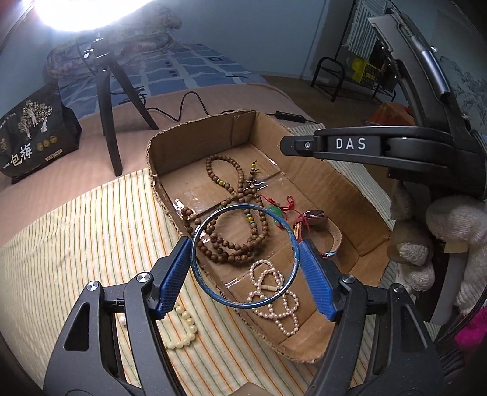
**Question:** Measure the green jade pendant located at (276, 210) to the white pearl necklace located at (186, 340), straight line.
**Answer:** 17.3 centimeters

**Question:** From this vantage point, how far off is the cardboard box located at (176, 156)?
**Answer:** 22.6 centimeters

